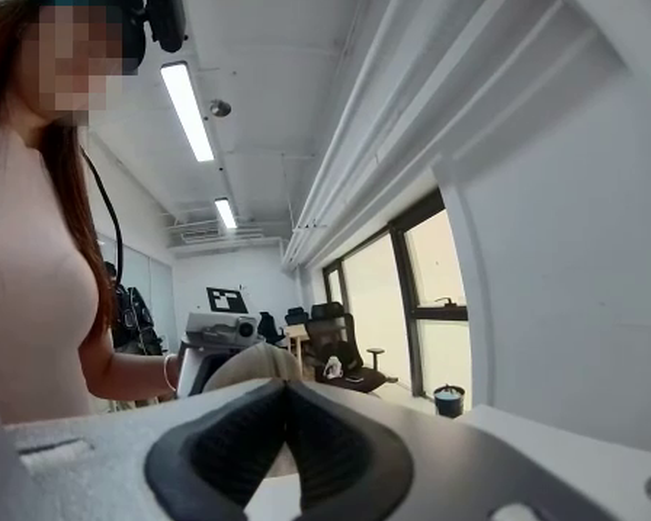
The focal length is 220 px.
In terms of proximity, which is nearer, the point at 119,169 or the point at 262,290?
the point at 119,169

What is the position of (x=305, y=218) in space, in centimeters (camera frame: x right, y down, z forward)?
(-21.7, -48.3, 248.1)

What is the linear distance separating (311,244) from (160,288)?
12.676 ft

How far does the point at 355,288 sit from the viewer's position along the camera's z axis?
10.995 ft

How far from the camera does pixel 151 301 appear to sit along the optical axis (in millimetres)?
3880

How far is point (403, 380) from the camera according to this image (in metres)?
2.177

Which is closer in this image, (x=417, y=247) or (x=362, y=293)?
(x=417, y=247)

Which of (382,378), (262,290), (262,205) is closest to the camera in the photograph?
(382,378)

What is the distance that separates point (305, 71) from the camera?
1.847 meters

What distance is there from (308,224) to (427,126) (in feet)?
5.689

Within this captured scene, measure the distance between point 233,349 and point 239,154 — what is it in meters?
3.345

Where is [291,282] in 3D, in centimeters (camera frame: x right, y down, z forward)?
(-85.4, 55.1, 546.3)

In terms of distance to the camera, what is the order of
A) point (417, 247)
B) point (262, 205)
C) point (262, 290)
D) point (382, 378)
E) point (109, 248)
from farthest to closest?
point (262, 290), point (262, 205), point (109, 248), point (417, 247), point (382, 378)

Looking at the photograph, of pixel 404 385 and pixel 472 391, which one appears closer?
pixel 472 391

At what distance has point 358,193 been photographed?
1944 millimetres

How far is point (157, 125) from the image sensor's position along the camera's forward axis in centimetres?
198.4

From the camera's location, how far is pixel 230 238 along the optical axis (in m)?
5.077

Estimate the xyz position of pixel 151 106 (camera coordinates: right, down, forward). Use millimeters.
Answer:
(-1852, -1784, 1707)

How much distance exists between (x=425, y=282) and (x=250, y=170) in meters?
3.033

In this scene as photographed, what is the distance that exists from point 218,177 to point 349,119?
3102 millimetres

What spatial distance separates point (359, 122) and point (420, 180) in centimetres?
53.0

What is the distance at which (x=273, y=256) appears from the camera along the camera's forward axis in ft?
18.071

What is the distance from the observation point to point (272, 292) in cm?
532.5
